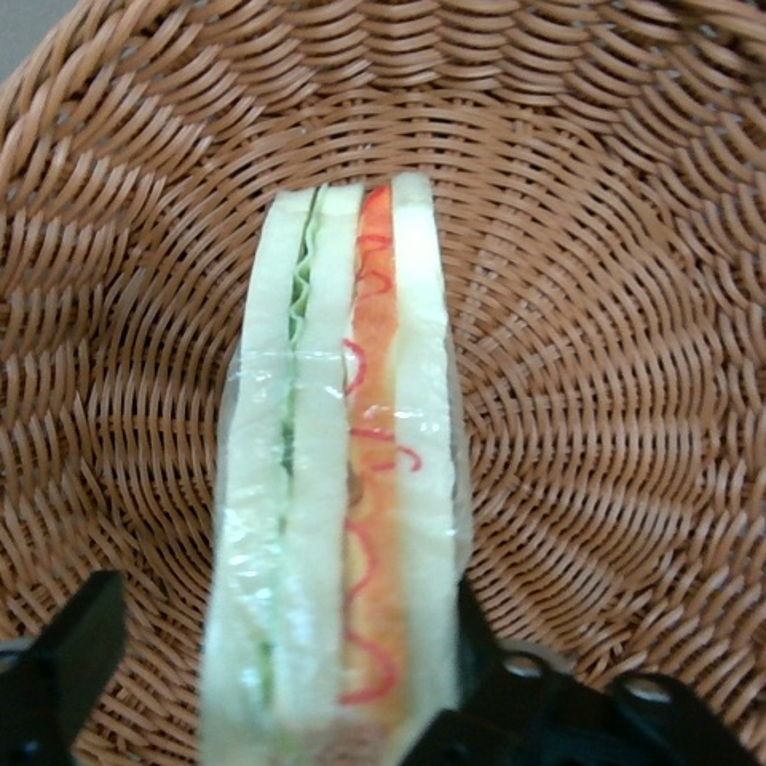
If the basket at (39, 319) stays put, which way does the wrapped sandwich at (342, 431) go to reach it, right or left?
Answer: left
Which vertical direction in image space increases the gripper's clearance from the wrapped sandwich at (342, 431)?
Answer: down
